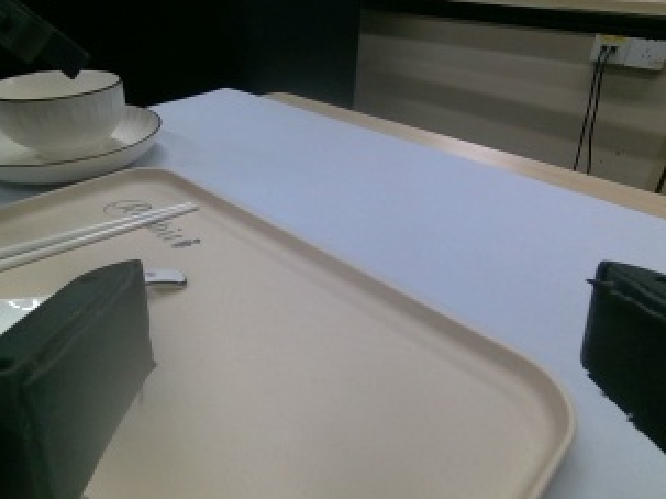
How far off is the point at (x=409, y=14) from whoever took this picture? Give it in centimetres.
=> approximately 156.3 centimetres
What's the z-distance of the point at (x=12, y=471) from the camera? Give it in centimetres.
=> approximately 5.6 centimetres
how far away is the point at (x=528, y=104) from the camera in this shot
Give it in centimetres.
=> approximately 145.1 centimetres
